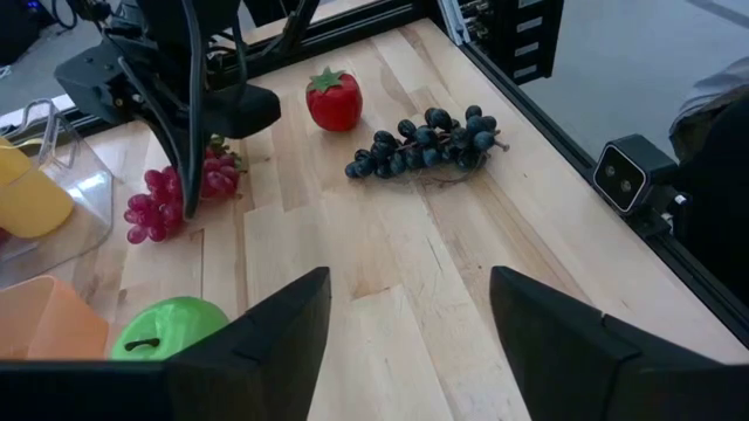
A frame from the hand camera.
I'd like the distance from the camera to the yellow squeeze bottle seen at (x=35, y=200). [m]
I'd estimate 0.416 m.
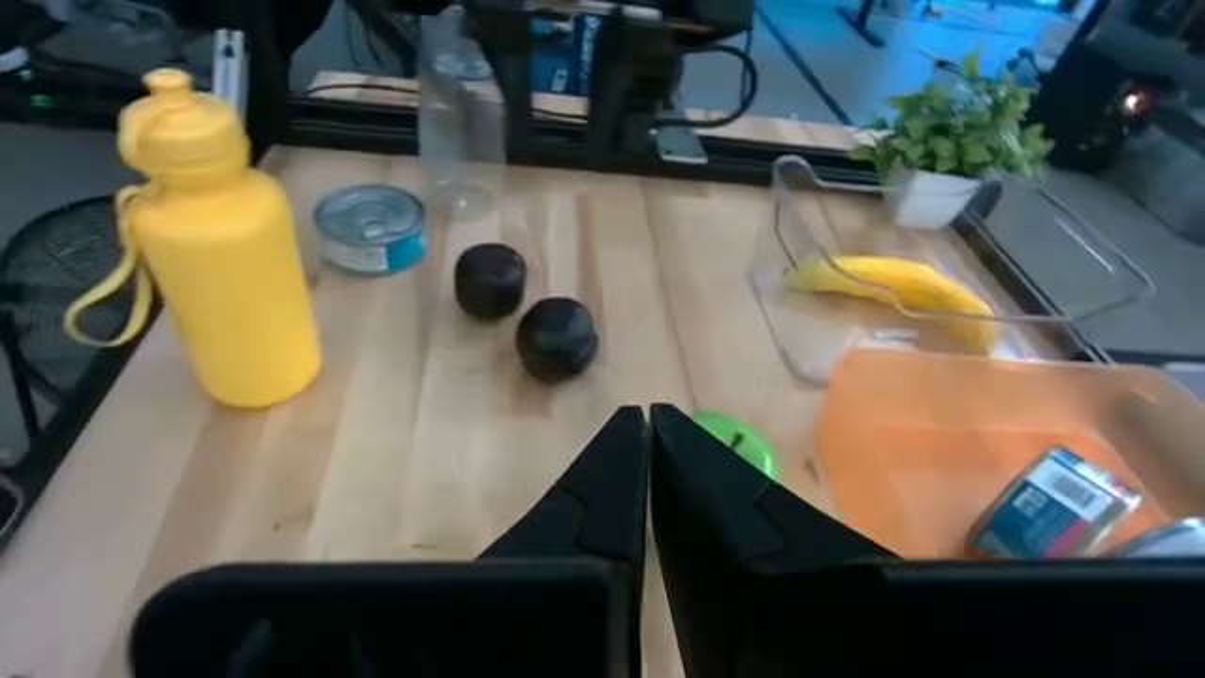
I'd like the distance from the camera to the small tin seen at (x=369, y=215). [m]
I'd estimate 0.488 m.
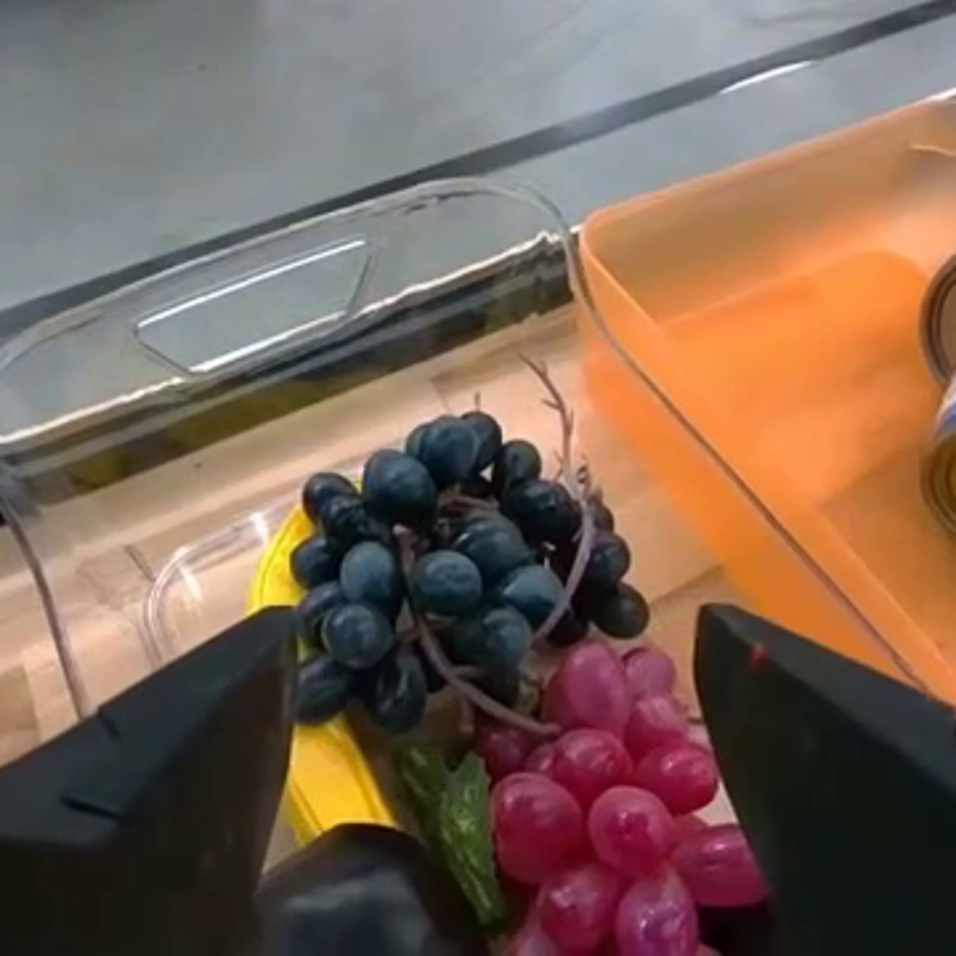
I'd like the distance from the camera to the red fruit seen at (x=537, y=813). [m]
I'd estimate 0.185 m.
